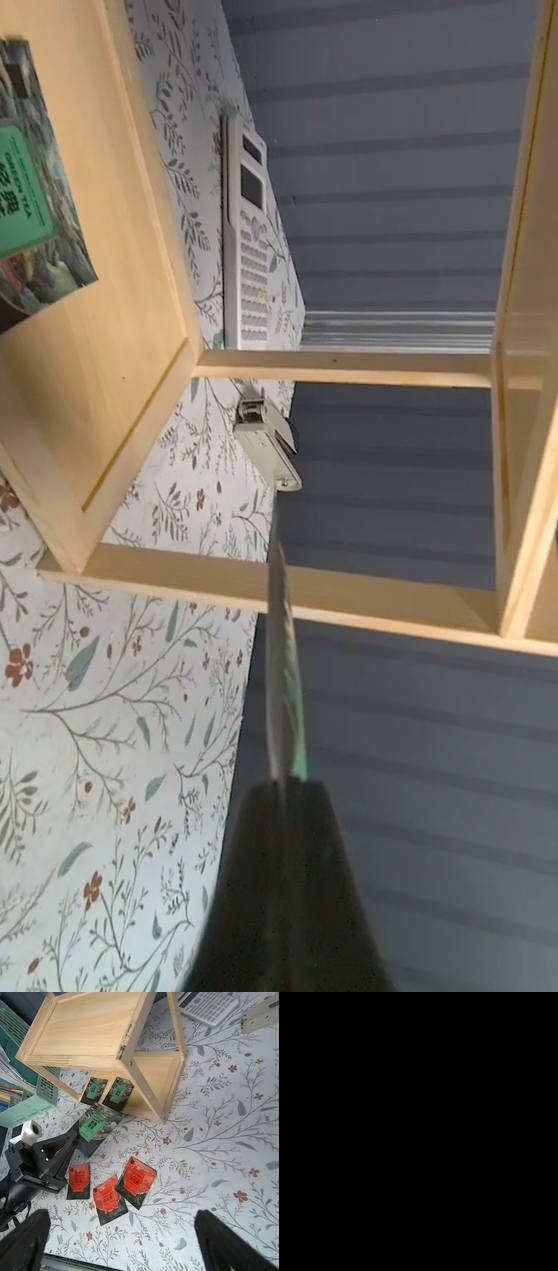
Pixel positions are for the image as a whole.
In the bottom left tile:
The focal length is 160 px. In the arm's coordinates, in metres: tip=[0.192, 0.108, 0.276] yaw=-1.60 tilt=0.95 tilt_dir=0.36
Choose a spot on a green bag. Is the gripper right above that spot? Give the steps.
Green bag: at (94, 1127)
Spot straight below the gripper: (186, 1204)
Error right in the image ≈ -0.118 m
Error up in the image ≈ 0.118 m
Image right, in the arm's axes = (cos(yaw), sin(yaw)) = (cos(-1.60), sin(-1.60)) = (-0.029, -1.000)
Image up, in the arm's axes = (-sin(yaw), cos(yaw)) = (1.000, -0.029)
Move = error right × image right + error up × image up = -0.118 × (-0.029, -1.000) + 0.118 × (1.000, -0.029) = (0.121, 0.115) m
Goal = tip + move = (0.192, 0.108) + (0.121, 0.115) = (0.313, 0.223) m
Length of the move = √(0.121² + 0.115²) = 0.167 m
Lined up (within 0.02 m)? 0.167 ≥ 0.02, so no
